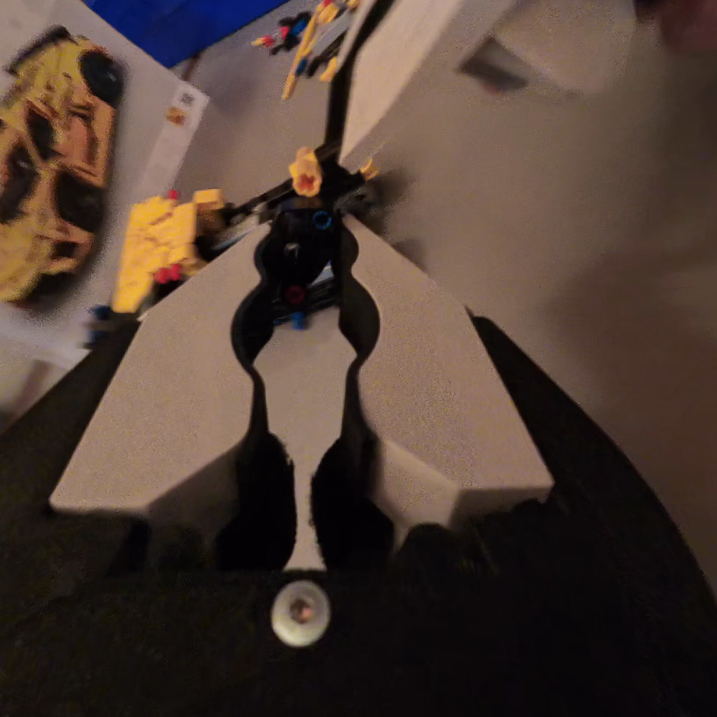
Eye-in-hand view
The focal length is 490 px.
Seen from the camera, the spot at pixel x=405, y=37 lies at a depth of 4 inches.
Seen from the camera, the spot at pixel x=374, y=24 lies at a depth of 5 inches.
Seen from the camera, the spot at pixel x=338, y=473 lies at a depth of 9 inches.
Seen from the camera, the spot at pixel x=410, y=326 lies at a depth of 4 inches.
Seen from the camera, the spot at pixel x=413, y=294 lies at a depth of 4 inches.
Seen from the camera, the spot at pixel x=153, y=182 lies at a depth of 15 inches.
